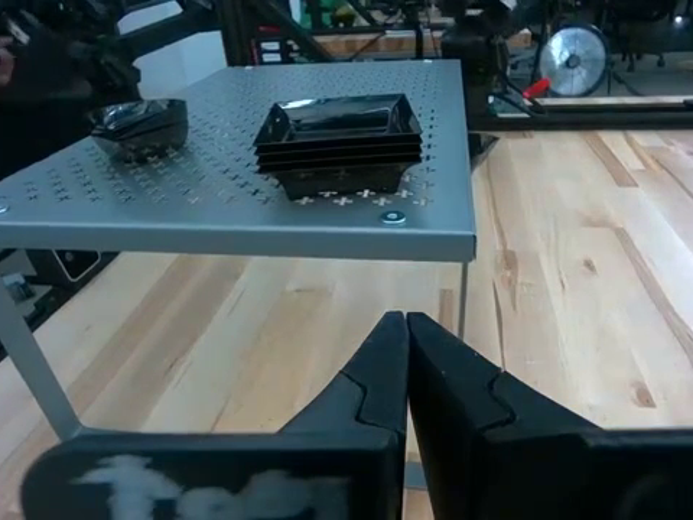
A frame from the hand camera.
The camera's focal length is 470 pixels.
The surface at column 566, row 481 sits 38 millimetres from the camera.
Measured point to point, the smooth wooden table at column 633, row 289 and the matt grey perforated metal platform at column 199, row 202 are 345 millimetres apart.
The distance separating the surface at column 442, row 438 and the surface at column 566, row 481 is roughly 38 millimetres.
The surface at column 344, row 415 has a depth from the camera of 62 millimetres.
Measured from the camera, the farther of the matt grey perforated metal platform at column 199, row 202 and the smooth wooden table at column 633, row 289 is the smooth wooden table.
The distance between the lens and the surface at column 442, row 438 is 74 millimetres.
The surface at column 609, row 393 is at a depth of 290 millimetres.
